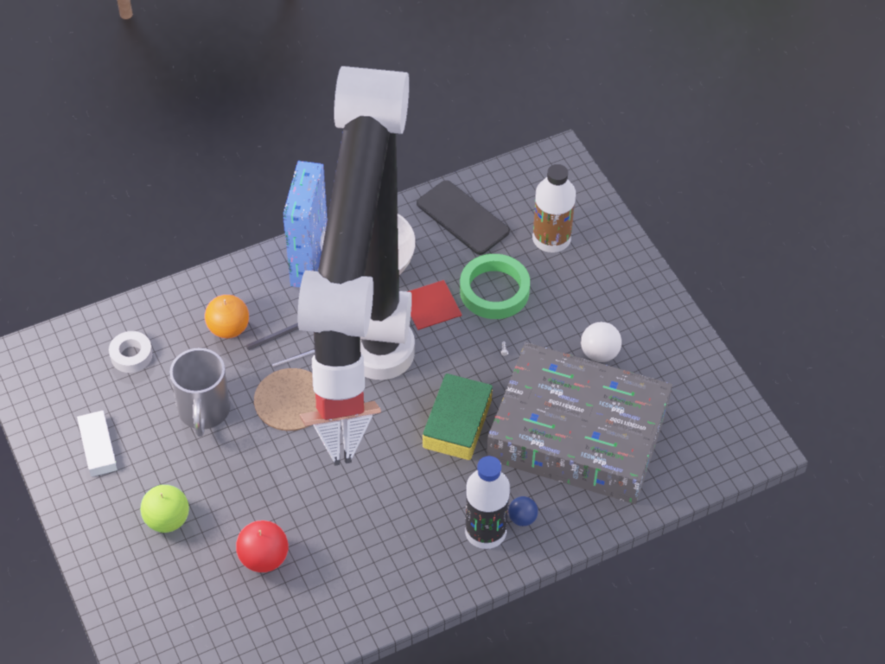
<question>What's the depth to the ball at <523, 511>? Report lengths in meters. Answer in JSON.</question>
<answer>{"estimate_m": 2.4}</answer>
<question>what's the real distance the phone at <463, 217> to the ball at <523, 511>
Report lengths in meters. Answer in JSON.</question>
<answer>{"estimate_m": 0.5}</answer>
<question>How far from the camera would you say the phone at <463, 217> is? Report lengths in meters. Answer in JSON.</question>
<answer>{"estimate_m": 2.7}</answer>
